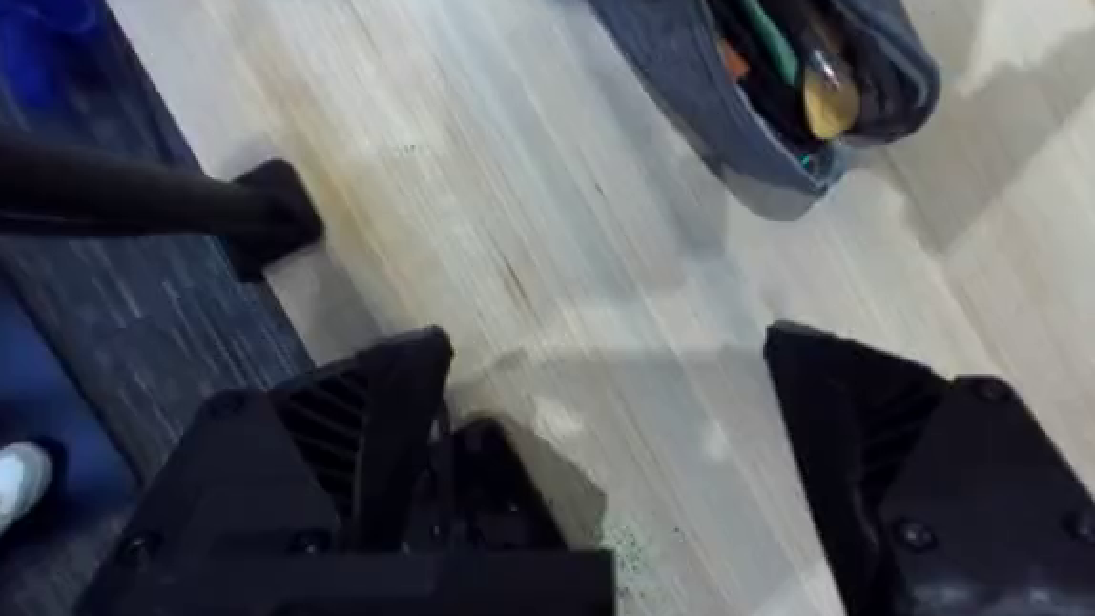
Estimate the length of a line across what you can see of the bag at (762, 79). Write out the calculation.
Physical size ≈ 13.8 cm
Opposite edges: (643, 79), (937, 79)
Size in pixels = 937 - 643 = 294 px
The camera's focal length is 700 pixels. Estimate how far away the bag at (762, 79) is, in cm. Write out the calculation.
Depth = focal length × physical size / size in pixels = 700 × 13.8 / 294 = 32.9 cm
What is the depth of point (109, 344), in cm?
123.8
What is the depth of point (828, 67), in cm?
33.0
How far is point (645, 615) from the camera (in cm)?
37.1
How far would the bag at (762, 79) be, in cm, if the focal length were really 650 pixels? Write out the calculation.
Depth = focal length × physical size / size in pixels = 650 × 13.8 / 294 = 30.5 cm
